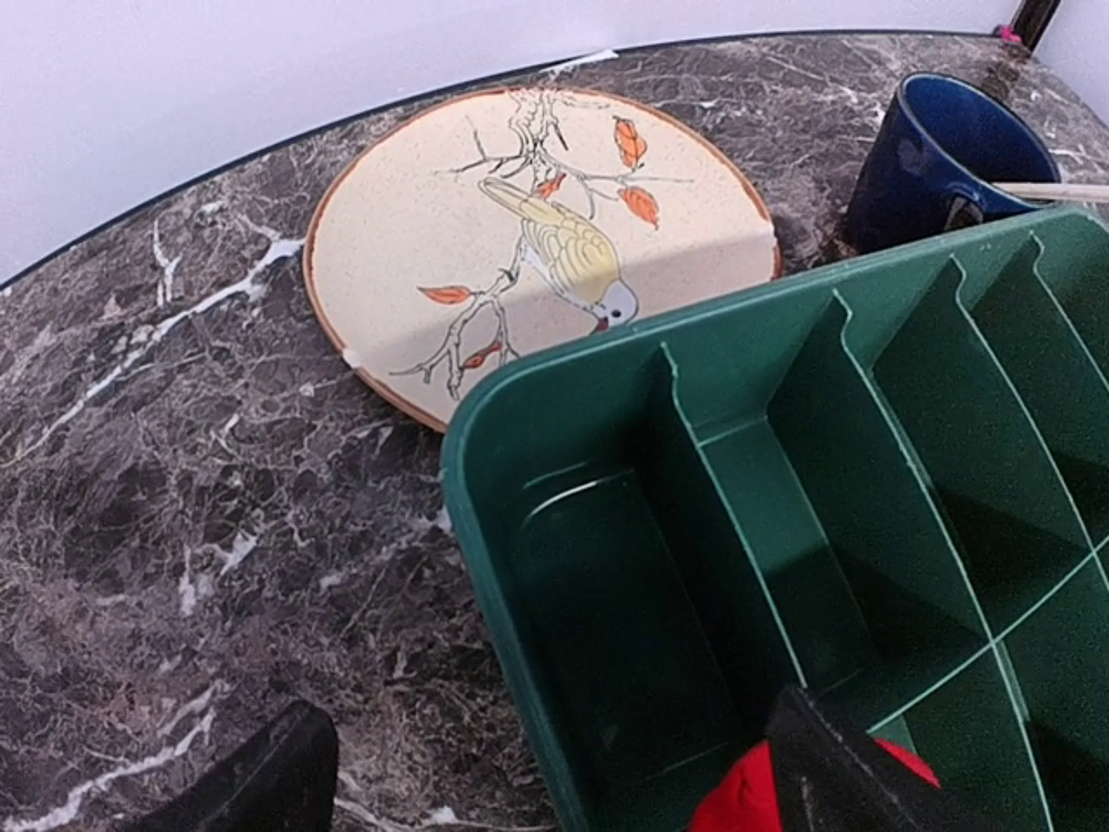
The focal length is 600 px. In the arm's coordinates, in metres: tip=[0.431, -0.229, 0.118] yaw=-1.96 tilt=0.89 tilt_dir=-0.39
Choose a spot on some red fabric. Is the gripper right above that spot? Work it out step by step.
Red fabric: pixel (740, 805)
Spot straight below the gripper: (551, 723)
Gap right in the picture ≈ 0.038 m
Gap up in the picture ≈ -0.020 m
Picture right, in the arm's axes = (cos(yaw), sin(yaw)) = (cos(-1.96), sin(-1.96)) = (-0.379, -0.925)
Picture up, in the arm's axes = (-sin(yaw), cos(yaw)) = (0.925, -0.379)
Move = gap right × picture right + gap up × picture up = 0.038 × (-0.379, -0.925) + (-0.020) × (0.925, -0.379) = (-0.033, -0.028) m
New position = tip + move = (0.431, -0.229) + (-0.033, -0.028) = (0.398, -0.257) m
Distance to move = √((-0.033)² + (-0.028)²) = 0.043 m
Lined up (within 0.02 m)? 0.043 ≥ 0.02, so no
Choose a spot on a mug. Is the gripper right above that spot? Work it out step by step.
Mug: pixel (914, 181)
Spot straight below the gripper: (551, 723)
Gap right in the picture ≈ 0.158 m
Gap up in the picture ≈ 0.186 m
Picture right, in the arm's axes = (cos(yaw), sin(yaw)) = (cos(-1.96), sin(-1.96)) = (-0.379, -0.925)
Picture up, in the arm's axes = (-sin(yaw), cos(yaw)) = (0.925, -0.379)
Move = gap right × picture right + gap up × picture up = 0.158 × (-0.379, -0.925) + 0.186 × (0.925, -0.379) = (0.112, -0.217) m
New position = tip + move = (0.431, -0.229) + (0.112, -0.217) = (0.543, -0.446) m
Distance to move = √(0.112² + (-0.217)²) = 0.244 m
Lined up (within 0.02 m)? 0.244 ≥ 0.02, so no
